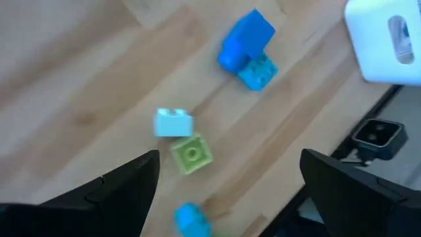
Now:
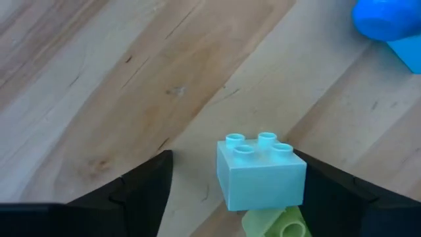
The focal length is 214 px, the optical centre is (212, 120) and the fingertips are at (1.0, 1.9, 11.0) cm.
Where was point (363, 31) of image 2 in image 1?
[224, 67]
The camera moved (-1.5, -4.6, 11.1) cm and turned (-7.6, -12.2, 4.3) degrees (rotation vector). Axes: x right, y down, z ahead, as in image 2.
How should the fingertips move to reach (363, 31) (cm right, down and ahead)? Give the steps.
Same point in image 1: (224, 67)
Lens distortion: small
Without the rotation = (224, 67) rotated by (7.6, 12.2, -4.3) degrees = (267, 31)
Disparity in x = 267 - 363 = -96 px
Pixels from centre = 267 - 212 = 55 px
Depth = (focal length * move right - pixels from centre * move ahead) / disparity = (214 * (-1.5) - 55 * 11.1) / (-96) = (-321 - 610.5) / (-96) = -931.5 / (-96) = 9.7 cm
Right of the camera ~ 7.0 cm
Down from the camera ~ -4.1 cm
From the fingertips = (right, down, depth) - fingertips = (7.0, -4.1, 9.7) - (1.0, 1.9, 11.0) = (6.0, -6.0, -1.3) cm
Between the fingers? no
